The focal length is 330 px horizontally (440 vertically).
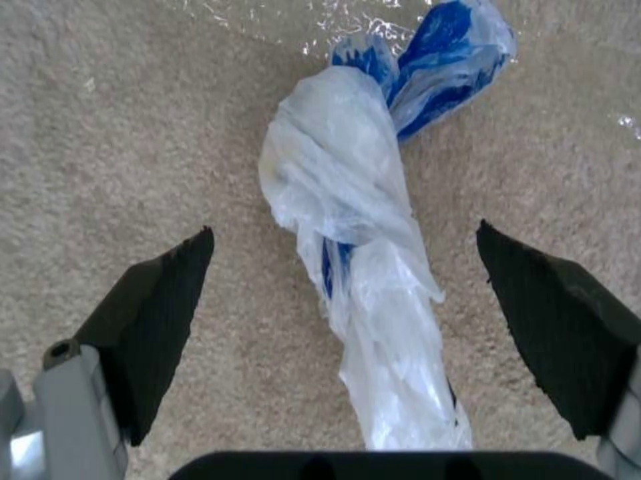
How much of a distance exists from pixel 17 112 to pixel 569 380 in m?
0.23

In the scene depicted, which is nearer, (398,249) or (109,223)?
(398,249)

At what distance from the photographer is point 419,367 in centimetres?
11.9

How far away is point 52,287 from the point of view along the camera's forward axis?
6.35 inches

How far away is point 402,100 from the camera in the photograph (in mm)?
160

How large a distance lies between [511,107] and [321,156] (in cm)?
11.4

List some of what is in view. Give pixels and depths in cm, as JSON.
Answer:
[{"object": "plastic bag", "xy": [348, 220], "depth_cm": 12.4}]

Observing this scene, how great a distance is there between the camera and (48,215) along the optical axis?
0.525ft

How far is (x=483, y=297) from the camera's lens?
0.583 feet

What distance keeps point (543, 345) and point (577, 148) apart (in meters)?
0.13

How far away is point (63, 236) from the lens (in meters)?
0.16

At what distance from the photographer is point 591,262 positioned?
0.18 metres

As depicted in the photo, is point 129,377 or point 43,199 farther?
point 43,199

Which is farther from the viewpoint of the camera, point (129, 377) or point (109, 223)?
point (109, 223)

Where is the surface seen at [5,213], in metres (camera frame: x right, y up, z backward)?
(-0.153, 0.010, -0.157)

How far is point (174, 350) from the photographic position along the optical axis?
0.309ft

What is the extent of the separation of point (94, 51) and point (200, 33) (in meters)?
0.05

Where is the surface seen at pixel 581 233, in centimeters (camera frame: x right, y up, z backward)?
(14.6, 0.3, -18.1)
